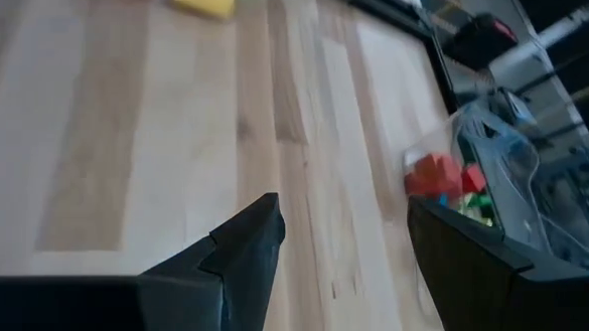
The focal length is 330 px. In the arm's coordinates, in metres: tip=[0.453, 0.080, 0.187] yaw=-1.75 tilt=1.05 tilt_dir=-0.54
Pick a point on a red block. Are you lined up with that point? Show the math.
Red block: at (474, 183)
Spot straight below the gripper: (195, 296)
Error right in the image: about 0.307 m
Error up in the image: about 0.155 m
Image right, in the arm's axes = (cos(yaw), sin(yaw)) = (cos(-1.75), sin(-1.75)) = (-0.178, -0.984)
Image up, in the arm's axes = (-sin(yaw), cos(yaw)) = (0.984, -0.178)
Move = error right * image right + error up * image up = 0.307 * (-0.178, -0.984) + 0.155 * (0.984, -0.178) = (0.098, -0.330) m
Goal = tip + move = (0.453, 0.080) + (0.098, -0.330) = (0.551, -0.250) m
Distance to move = sqrt(0.098^2 + (-0.330)^2) = 0.344 m
Lined up (within 0.02 m)? 0.344 >= 0.02, so no
